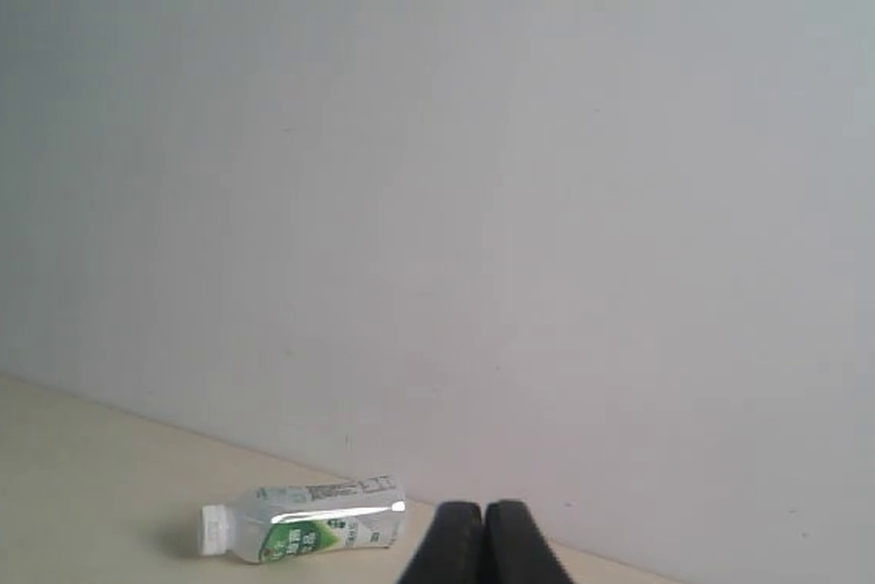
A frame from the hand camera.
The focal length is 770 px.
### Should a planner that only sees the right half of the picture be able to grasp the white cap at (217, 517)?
no

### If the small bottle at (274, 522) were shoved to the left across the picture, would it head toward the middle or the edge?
the edge

